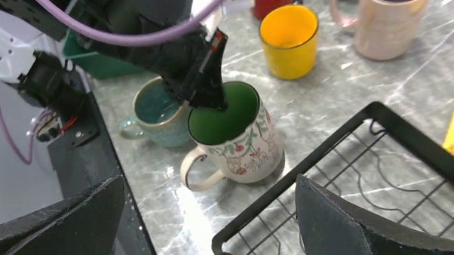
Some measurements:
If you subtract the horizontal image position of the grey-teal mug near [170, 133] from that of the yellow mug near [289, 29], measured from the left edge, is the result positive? yes
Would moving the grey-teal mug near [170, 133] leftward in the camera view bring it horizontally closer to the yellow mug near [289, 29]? no
